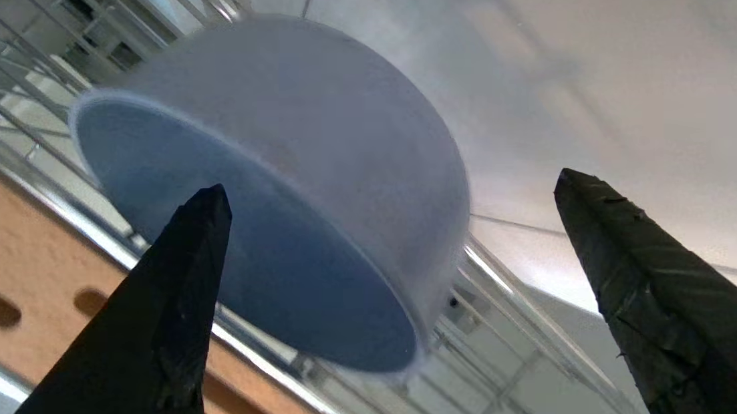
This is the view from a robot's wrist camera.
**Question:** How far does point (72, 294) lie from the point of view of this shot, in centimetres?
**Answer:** About 14.8 centimetres.

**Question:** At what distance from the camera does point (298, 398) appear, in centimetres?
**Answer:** About 16.1 centimetres.

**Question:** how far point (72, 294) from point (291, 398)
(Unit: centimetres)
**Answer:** About 8.6 centimetres.

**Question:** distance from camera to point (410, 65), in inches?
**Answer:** About 12.8 inches.

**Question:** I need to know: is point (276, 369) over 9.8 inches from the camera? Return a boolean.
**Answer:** False

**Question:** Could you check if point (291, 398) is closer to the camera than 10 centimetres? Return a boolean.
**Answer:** False

